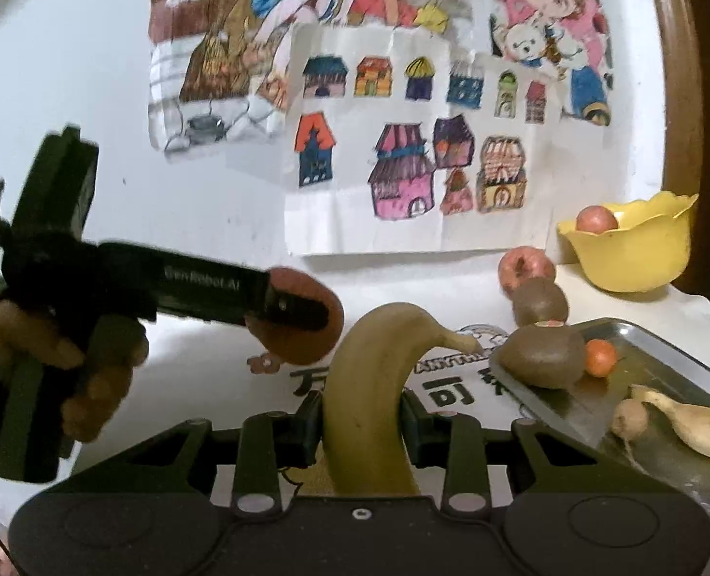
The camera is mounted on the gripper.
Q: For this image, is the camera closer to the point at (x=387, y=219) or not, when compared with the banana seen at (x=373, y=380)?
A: No
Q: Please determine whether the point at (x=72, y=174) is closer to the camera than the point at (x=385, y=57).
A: Yes
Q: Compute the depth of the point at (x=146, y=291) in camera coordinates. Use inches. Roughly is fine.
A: 5 inches
